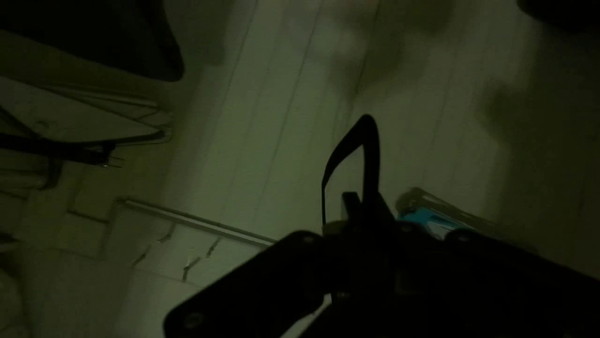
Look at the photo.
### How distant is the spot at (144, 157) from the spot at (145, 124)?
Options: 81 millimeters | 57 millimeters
81 millimeters

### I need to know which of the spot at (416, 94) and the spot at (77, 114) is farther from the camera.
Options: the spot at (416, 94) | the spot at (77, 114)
the spot at (416, 94)

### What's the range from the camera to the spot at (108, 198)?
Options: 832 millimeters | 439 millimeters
832 millimeters

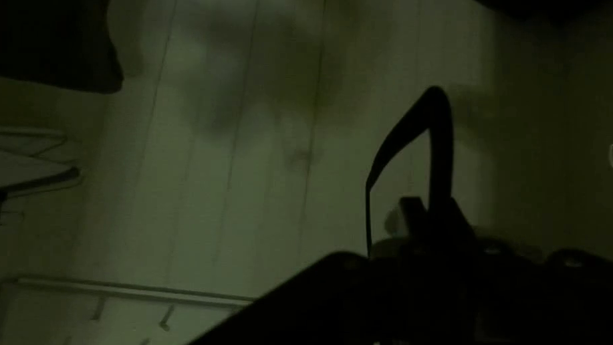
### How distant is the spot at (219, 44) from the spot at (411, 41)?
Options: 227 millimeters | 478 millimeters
478 millimeters

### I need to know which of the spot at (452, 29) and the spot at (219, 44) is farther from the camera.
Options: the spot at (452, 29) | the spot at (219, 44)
the spot at (452, 29)

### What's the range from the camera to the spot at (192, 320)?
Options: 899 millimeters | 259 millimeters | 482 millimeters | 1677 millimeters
899 millimeters

